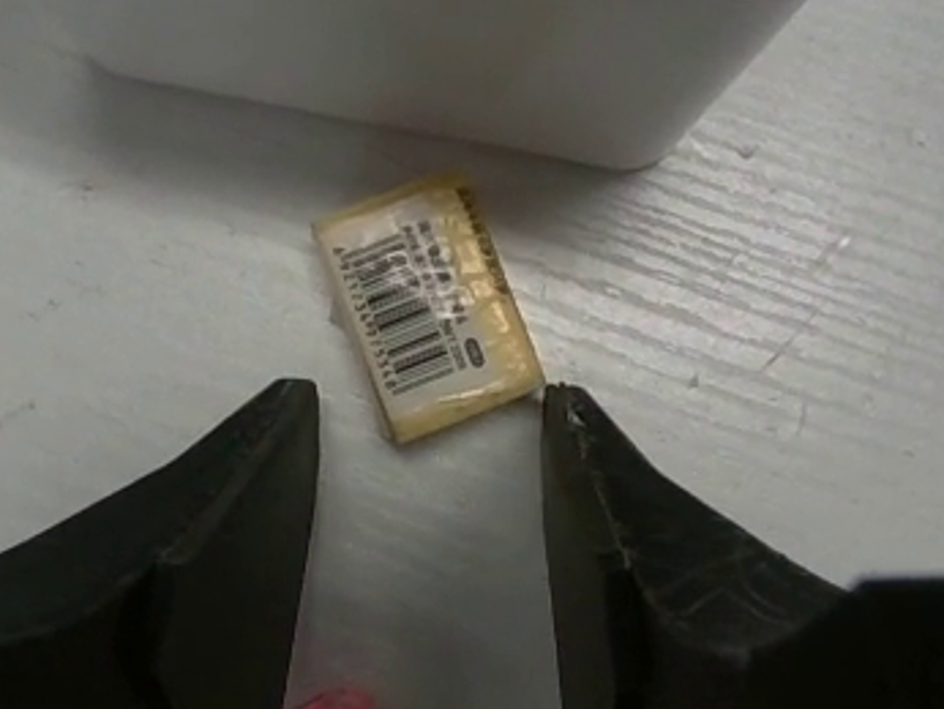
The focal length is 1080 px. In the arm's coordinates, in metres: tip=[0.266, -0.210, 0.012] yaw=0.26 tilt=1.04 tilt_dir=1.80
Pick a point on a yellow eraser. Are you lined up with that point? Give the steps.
Yellow eraser: pixel (413, 263)
Going straight down, the gripper lands at: (423, 408)
Gap right in the image ≈ -0.001 m
Gap up in the image ≈ 0.019 m
Image right, in the arm's axes = (cos(yaw), sin(yaw)) = (cos(0.26), sin(0.26)) = (0.966, 0.257)
Image up, in the arm's axes = (-sin(yaw), cos(yaw)) = (-0.257, 0.966)
Move = gap right × image right + gap up × image up = -0.001 × (0.966, 0.257) + 0.019 × (-0.257, 0.966) = (-0.006, 0.018) m
New position = tip + move = (0.266, -0.210) + (-0.006, 0.018) = (0.260, -0.192) m
Distance to move = √((-0.006)² + 0.018²) = 0.019 m
Lined up (within 0.02 m)? 0.019 < 0.02, so yes
